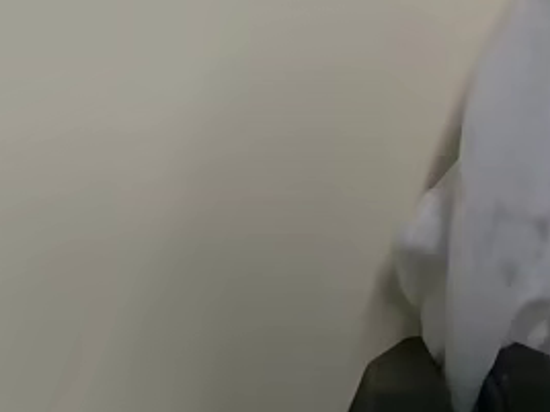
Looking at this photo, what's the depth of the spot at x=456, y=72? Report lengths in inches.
3.9 inches
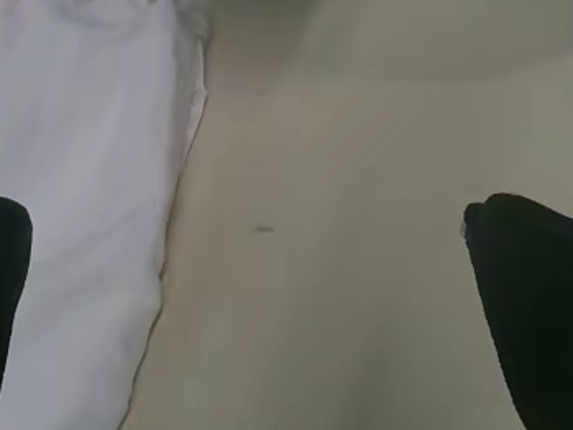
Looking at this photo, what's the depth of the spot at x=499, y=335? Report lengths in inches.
3.8 inches
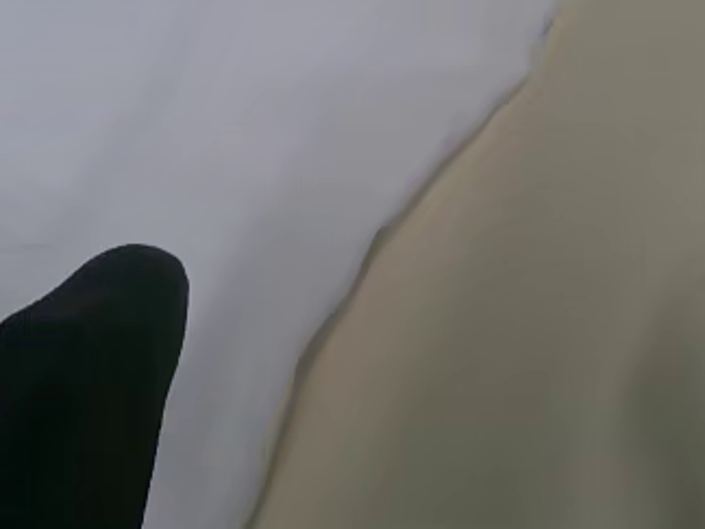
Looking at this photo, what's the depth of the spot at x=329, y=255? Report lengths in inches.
5.9 inches
